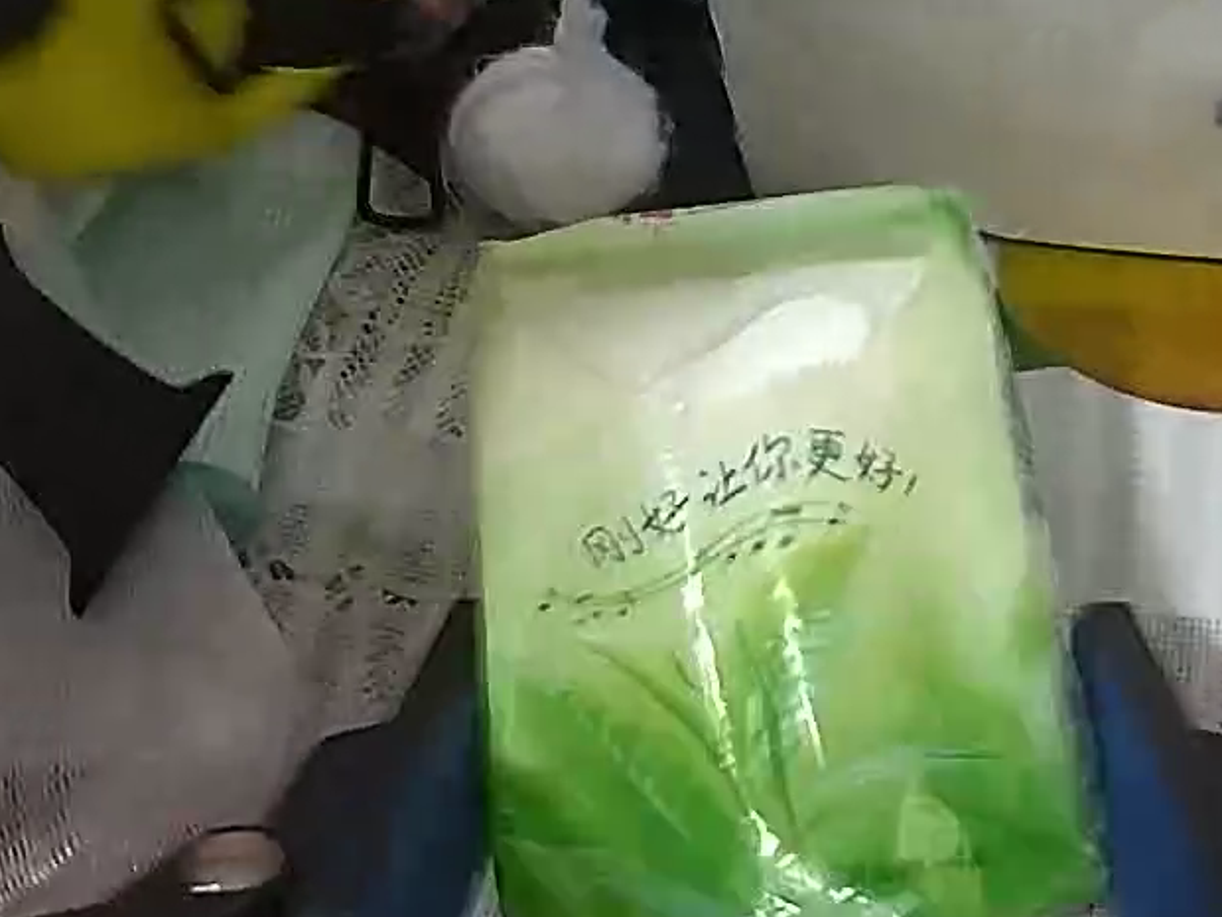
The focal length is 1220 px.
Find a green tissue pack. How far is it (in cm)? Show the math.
Position in the image: (769, 578)
Opposite edges: (480, 640), (1047, 555)
Apparent size = √((1047 − 480)² + (640 − 555)²) = 573 px
Real size ≈ 5.1 cm
Distance = focal length × real size / apparent size = 1220 × 5.1 / 573 = 10.9 cm
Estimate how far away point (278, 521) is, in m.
0.14
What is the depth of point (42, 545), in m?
0.14
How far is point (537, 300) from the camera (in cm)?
12.0
